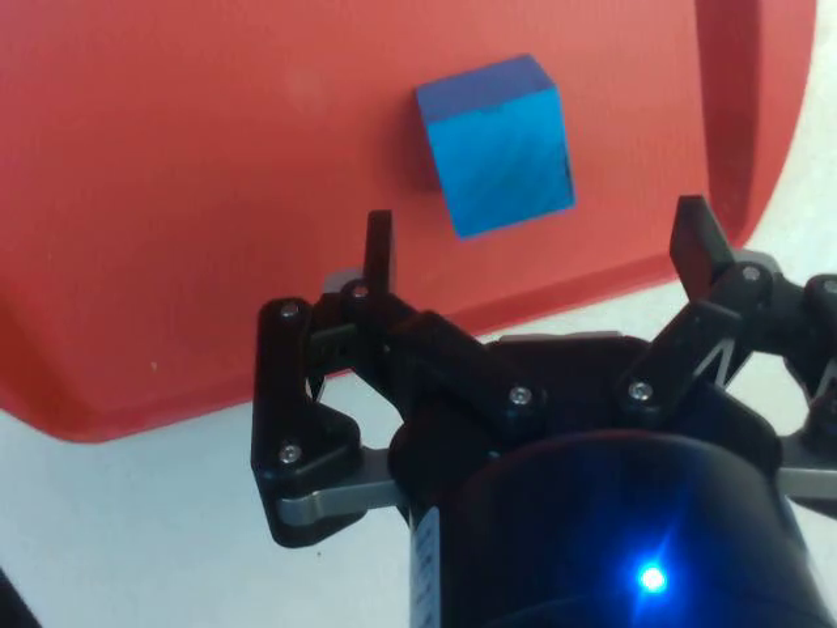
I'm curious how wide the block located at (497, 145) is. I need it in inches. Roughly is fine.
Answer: ~2 in.
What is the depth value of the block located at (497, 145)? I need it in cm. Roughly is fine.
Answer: ~29 cm.
